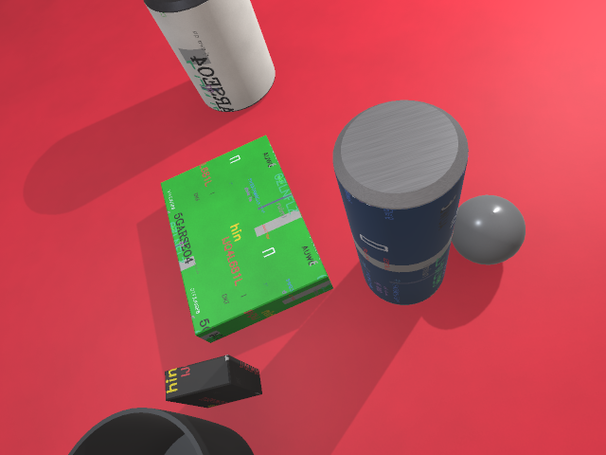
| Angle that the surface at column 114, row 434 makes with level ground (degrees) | 88 |
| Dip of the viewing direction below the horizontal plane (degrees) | 60 |
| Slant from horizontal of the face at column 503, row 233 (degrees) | 36 |
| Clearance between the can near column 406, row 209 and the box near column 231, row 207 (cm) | 2.2 |
